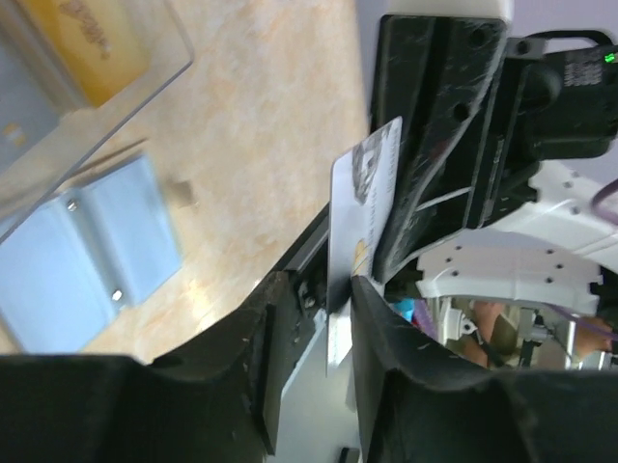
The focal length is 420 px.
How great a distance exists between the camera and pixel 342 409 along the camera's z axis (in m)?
0.73

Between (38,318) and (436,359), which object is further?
(38,318)

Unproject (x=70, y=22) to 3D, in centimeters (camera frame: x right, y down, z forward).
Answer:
(-12.6, -11.0, 22.0)

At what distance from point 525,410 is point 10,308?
28.0cm

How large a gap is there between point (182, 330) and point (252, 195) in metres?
0.16

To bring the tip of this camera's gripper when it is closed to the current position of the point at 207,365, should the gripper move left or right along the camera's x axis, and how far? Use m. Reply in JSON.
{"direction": "left", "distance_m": 0.020}

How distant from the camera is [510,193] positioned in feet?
1.03

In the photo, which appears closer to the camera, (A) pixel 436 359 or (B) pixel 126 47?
(A) pixel 436 359

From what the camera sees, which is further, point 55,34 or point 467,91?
point 55,34

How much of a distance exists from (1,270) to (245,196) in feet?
0.78

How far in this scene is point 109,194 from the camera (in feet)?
0.94

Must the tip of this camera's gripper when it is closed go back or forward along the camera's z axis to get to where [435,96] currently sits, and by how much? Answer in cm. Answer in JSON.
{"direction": "forward", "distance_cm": 3.5}

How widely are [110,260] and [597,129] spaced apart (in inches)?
12.73

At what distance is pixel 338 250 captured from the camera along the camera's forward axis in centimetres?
13.2

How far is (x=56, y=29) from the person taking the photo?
21.4 centimetres

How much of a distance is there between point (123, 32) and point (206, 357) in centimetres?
24.3

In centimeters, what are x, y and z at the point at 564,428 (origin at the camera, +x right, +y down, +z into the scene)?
(1.8, 1.4, 2.9)

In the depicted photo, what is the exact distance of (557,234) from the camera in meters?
0.35

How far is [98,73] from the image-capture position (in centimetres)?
23.7

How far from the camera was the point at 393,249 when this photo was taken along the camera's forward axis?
0.17 meters

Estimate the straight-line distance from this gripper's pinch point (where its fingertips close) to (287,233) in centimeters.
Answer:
37.2

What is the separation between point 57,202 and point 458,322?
4.862ft

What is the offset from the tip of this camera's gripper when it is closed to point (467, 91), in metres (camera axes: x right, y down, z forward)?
(0.067, -0.081, 0.031)

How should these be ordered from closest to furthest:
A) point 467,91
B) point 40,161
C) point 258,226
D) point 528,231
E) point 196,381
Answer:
point 196,381 → point 467,91 → point 40,161 → point 528,231 → point 258,226

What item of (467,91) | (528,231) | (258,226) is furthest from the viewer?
(258,226)

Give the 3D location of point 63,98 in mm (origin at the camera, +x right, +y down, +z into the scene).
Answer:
(-143, -77, 243)

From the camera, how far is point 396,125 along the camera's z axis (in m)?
0.15
